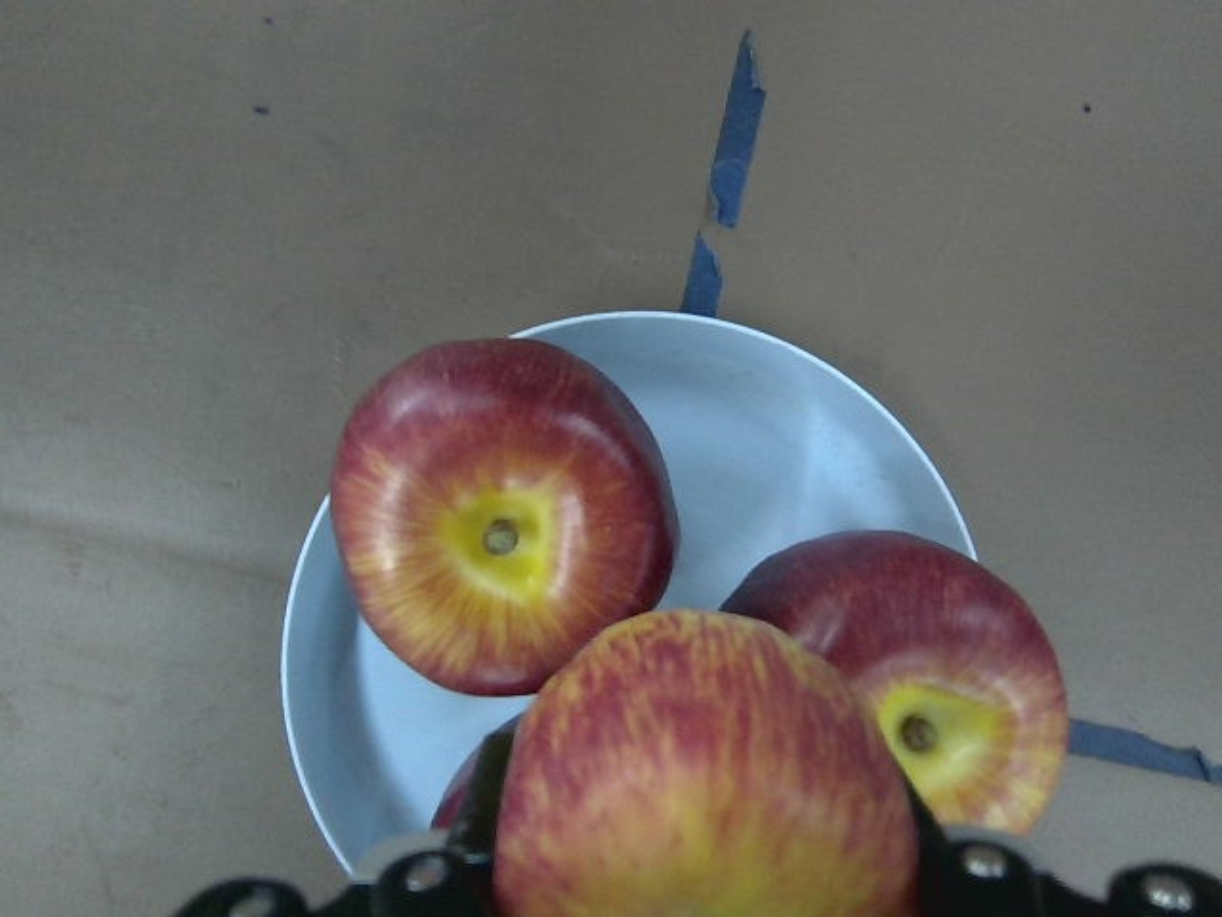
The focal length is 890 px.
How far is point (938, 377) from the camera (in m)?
0.246
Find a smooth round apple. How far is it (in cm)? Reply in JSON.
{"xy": [506, 524], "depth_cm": 17.4}
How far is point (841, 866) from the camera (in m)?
0.109
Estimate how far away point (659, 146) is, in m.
0.241
